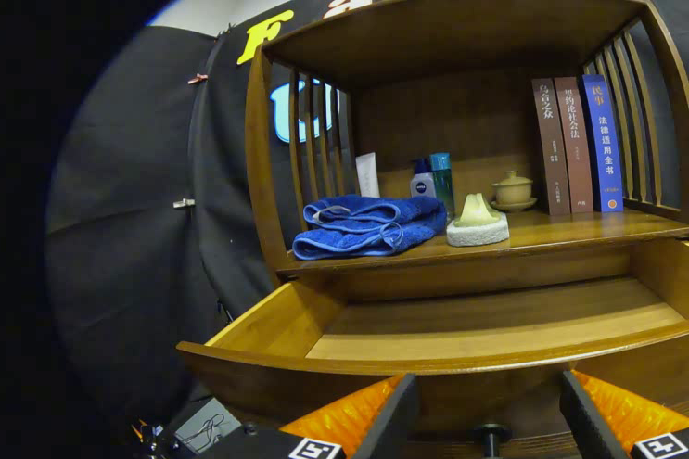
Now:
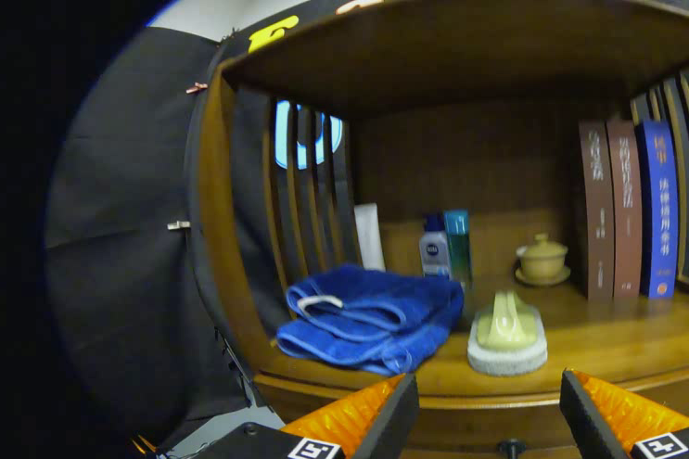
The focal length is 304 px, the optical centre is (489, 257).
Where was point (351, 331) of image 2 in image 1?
[356, 227]
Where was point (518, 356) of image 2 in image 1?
[484, 228]
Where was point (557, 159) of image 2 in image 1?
[523, 114]
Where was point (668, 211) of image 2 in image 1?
[608, 141]
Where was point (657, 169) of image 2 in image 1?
[596, 109]
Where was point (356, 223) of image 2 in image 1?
[357, 171]
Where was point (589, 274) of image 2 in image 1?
[548, 192]
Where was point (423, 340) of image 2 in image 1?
[413, 231]
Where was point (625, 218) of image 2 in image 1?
[574, 147]
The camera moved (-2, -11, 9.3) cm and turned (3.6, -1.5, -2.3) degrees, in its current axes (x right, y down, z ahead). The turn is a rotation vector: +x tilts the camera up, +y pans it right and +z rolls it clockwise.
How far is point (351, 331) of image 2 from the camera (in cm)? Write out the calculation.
In image 1: (356, 227)
Lens distortion: too large to triangulate
Depth ≈ 26.6 cm
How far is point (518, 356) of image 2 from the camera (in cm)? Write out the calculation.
In image 1: (484, 228)
Lens distortion: too large to triangulate
Depth ≈ 24.0 cm
